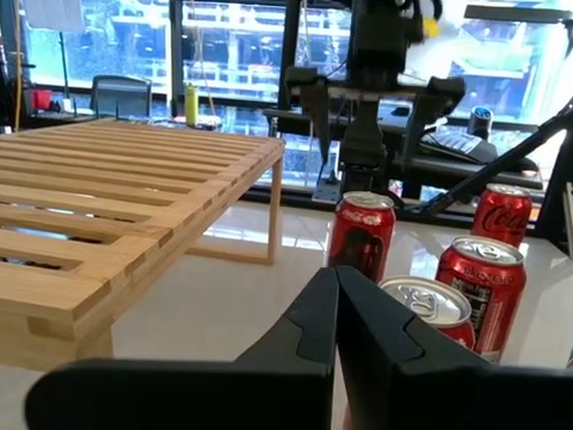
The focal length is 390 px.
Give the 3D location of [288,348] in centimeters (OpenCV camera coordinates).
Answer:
(0.0, 2.1, 6.1)

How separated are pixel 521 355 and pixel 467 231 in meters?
0.378

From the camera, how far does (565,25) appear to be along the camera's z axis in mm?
2919

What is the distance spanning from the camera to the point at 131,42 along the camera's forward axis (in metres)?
2.974

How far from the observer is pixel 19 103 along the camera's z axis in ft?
6.480

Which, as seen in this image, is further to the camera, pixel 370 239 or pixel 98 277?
pixel 370 239

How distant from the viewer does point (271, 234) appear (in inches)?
20.10

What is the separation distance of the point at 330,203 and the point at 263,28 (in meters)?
2.650

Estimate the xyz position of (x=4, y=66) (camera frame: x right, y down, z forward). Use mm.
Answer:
(-1428, -751, 1938)

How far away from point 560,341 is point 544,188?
0.406 meters

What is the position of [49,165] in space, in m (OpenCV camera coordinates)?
(-0.164, -0.034, 0.265)

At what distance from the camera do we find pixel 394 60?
14.94 inches

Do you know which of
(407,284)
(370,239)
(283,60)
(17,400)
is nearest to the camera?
(407,284)

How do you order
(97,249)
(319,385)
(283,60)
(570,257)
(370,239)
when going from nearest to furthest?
(319,385) < (97,249) < (370,239) < (570,257) < (283,60)

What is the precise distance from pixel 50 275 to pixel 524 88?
3.741 meters

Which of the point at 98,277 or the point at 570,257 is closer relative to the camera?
the point at 98,277

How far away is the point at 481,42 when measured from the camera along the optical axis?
306.6cm

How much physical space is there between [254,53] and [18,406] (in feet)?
10.164

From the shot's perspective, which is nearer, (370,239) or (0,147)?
(0,147)

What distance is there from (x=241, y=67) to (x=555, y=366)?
305.1 cm

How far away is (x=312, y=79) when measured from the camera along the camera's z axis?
389 millimetres

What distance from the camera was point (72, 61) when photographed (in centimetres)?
297.4

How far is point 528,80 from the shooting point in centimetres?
308.7
